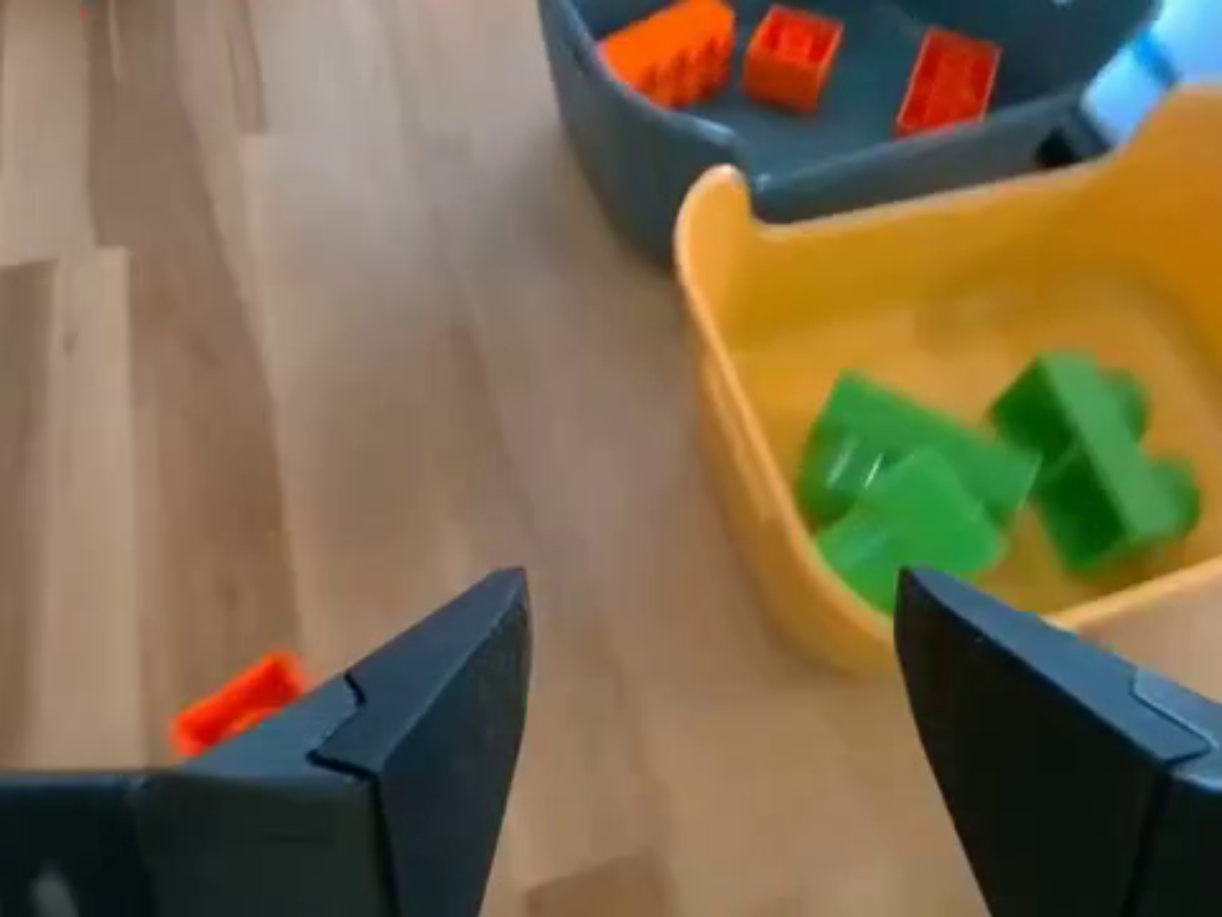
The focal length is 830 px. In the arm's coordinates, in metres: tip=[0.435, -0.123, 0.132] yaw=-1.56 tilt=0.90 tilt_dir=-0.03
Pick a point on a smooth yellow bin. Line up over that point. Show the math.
Smooth yellow bin: at (1123, 258)
Spot straight below the gripper: (657, 786)
Offset right in the picture ≈ 0.168 m
Offset up in the picture ≈ 0.177 m
Picture right, in the arm's axes = (cos(yaw), sin(yaw)) = (cos(-1.56), sin(-1.56)) = (0.011, -1.000)
Picture up, in the arm's axes = (-sin(yaw), cos(yaw)) = (1.000, 0.011)
Move = offset right · picture right + offset up · picture up = 0.168 · (0.011, -1.000) + 0.177 · (1.000, 0.011) = (0.179, -0.166) m
New position = tip + move = (0.435, -0.123) + (0.179, -0.166) = (0.614, -0.289) m
Length of the move = √(0.179² + (-0.166)²) = 0.244 m
Lined up before moving (within 0.02 m)? 0.244 ≥ 0.02, so no
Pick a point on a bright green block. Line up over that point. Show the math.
Bright green block: at (915, 523)
Spot straight below the gripper: (657, 786)
Offset right in the picture ≈ 0.058 m
Offset up in the picture ≈ 0.049 m
Picture right, in the arm's axes = (cos(yaw), sin(yaw)) = (cos(-1.56), sin(-1.56)) = (0.011, -1.000)
Picture up, in the arm's axes = (-sin(yaw), cos(yaw)) = (1.000, 0.011)
Move = offset right · picture right + offset up · picture up = 0.058 · (0.011, -1.000) + 0.049 · (1.000, 0.011) = (0.050, -0.057) m
New position = tip + move = (0.435, -0.123) + (0.050, -0.057) = (0.485, -0.180) m
Length of the move = √(0.050² + (-0.057)²) = 0.076 m
Lined up before moving (within 0.02 m)? 0.076 ≥ 0.02, so no
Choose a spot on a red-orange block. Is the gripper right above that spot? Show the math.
Red-orange block: at (795, 36)
Spot straight below the gripper: (657, 786)
Offset right in the picture ≈ 0.055 m
Offset up in the picture ≈ 0.285 m
Picture right, in the arm's axes = (cos(yaw), sin(yaw)) = (cos(-1.56), sin(-1.56)) = (0.011, -1.000)
Picture up, in the arm's axes = (-sin(yaw), cos(yaw)) = (1.000, 0.011)
Move = offset right · picture right + offset up · picture up = 0.055 · (0.011, -1.000) + 0.285 · (1.000, 0.011) = (0.286, -0.052) m
New position = tip + move = (0.435, -0.123) + (0.286, -0.052) = (0.721, -0.175) m
Length of the move = √(0.286² + (-0.052)²) = 0.291 m
Lined up (within 0.02 m)? 0.291 ≥ 0.02, so no
